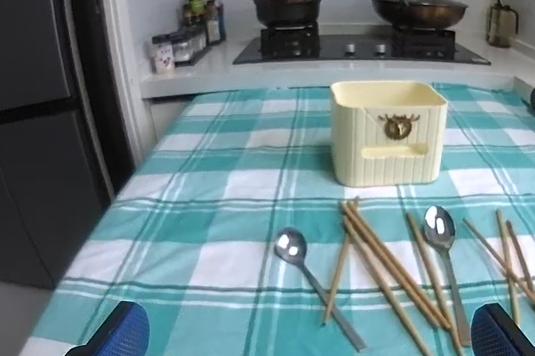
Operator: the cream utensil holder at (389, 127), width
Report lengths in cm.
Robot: Somewhere near 16.3 cm.
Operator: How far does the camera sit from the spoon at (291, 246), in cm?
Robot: Close to 44.1 cm.
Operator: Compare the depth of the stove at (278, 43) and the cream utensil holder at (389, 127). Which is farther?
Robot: It's the stove.
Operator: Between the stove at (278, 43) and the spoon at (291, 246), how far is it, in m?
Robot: Roughly 0.884 m in a straight line.
